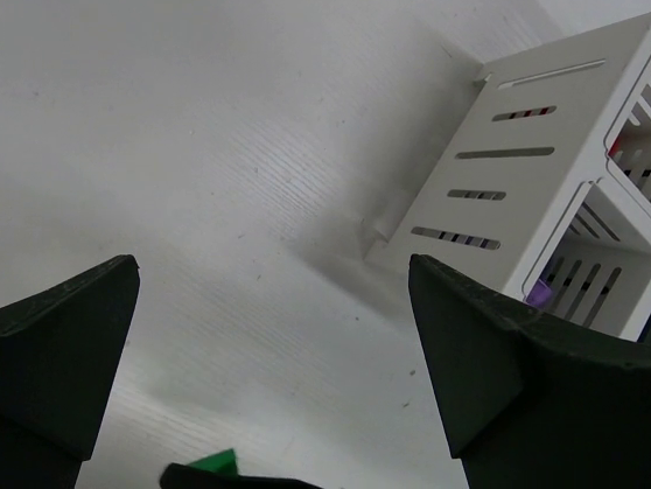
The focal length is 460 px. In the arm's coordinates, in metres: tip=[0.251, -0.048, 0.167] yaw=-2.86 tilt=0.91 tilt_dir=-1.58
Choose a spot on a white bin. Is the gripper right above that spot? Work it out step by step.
White bin: pixel (541, 162)
Spot straight below the gripper: (196, 232)
Gap right in the image ~ 0.171 m
Gap up in the image ~ 0.041 m
Image right, in the arm's axes = (cos(yaw), sin(yaw)) = (cos(-2.86), sin(-2.86)) = (-0.961, -0.278)
Image up, in the arm's axes = (-sin(yaw), cos(yaw)) = (0.278, -0.961)
Move = gap right * image right + gap up * image up = 0.171 * (-0.961, -0.278) + 0.041 * (0.278, -0.961) = (-0.153, -0.087) m
Target = tip + move = (0.251, -0.048) + (-0.153, -0.087) = (0.098, -0.135) m
Distance to move = sqrt((-0.153)**2 + (-0.087)**2) = 0.176 m
Lined up (within 0.02 m)? 0.176 >= 0.02, so no
